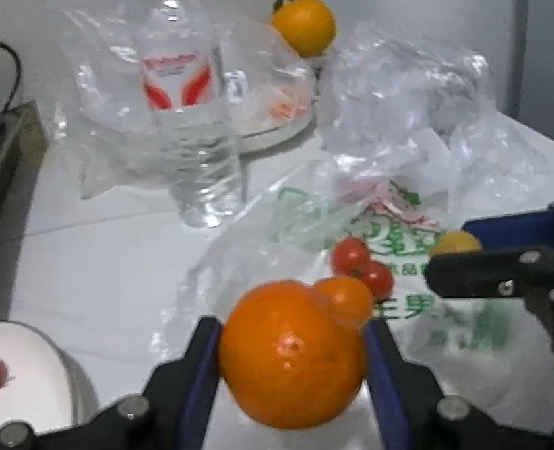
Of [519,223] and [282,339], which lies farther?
[519,223]

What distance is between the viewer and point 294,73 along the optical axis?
43.2 cm

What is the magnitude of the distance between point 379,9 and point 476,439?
0.747 metres

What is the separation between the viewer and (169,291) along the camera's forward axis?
0.968ft

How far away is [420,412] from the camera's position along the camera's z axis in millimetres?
76

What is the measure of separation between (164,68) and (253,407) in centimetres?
24.5

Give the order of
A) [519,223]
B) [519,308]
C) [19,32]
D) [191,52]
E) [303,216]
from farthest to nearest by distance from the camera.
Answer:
[19,32], [303,216], [191,52], [519,308], [519,223]

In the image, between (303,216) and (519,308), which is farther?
(303,216)

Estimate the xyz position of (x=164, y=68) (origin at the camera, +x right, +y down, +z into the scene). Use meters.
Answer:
(-0.081, -0.111, 0.272)

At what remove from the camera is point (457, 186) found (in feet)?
0.994

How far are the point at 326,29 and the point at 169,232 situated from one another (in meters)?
0.375

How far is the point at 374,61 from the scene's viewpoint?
1.011ft

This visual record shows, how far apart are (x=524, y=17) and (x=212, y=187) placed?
2.917ft

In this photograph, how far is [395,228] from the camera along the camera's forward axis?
1.030 ft

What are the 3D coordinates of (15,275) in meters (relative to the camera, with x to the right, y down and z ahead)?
(-0.242, 0.046, 0.326)

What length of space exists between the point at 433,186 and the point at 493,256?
0.185 m

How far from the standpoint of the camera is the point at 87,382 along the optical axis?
23.1 cm

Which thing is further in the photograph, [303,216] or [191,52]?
[303,216]

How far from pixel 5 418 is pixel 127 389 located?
0.293ft

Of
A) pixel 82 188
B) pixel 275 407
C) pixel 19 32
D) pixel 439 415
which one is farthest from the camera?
pixel 19 32

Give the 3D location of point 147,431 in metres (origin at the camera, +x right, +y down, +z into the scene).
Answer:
(-0.026, 0.041, 0.073)

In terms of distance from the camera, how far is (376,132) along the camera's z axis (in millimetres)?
312

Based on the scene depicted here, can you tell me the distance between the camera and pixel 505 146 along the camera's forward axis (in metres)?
0.306
